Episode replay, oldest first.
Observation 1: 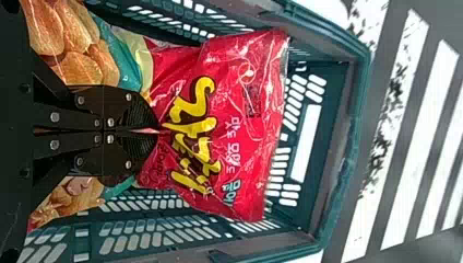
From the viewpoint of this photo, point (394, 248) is 2.7 m away.
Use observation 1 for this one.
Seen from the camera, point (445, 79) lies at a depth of 2.6 m.
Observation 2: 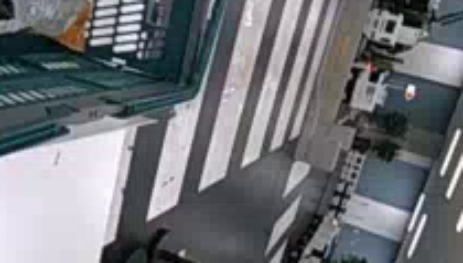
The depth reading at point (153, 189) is 2.7 m.
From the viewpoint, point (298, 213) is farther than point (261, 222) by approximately 3.4 m.
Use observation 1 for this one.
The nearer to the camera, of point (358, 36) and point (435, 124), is point (358, 36).
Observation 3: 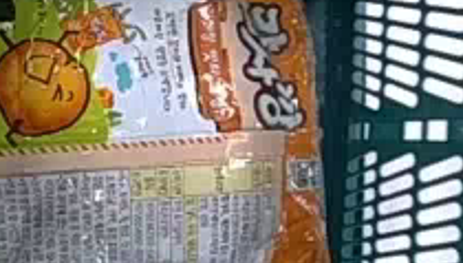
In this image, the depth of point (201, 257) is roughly 0.2 m.
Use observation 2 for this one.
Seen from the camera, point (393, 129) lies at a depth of 14.9 m.
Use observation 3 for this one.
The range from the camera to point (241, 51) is 0.2 m.
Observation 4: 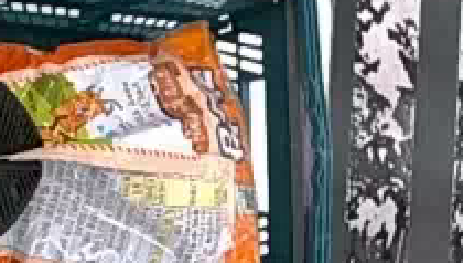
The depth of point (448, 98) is 2.2 m.
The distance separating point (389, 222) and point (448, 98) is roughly 0.7 m.
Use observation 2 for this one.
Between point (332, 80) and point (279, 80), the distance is 2.7 m.
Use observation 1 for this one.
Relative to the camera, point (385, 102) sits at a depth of 2.0 m.
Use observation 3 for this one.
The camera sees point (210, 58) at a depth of 0.2 m.
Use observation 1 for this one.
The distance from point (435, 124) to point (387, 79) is 1.3 m.
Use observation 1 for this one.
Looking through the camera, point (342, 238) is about 2.1 m away.
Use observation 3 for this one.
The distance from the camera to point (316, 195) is 0.2 m.
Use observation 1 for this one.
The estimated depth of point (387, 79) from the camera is 1.9 m.
